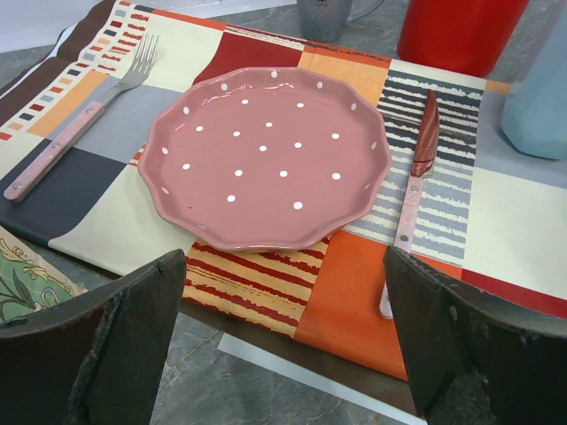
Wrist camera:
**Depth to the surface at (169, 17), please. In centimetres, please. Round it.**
40 centimetres

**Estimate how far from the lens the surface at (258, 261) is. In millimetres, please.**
244 millimetres

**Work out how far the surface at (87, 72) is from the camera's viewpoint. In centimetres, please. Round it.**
37 centimetres

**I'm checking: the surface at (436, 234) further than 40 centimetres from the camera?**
no

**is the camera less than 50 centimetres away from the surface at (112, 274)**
yes

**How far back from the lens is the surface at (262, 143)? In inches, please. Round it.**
12 inches

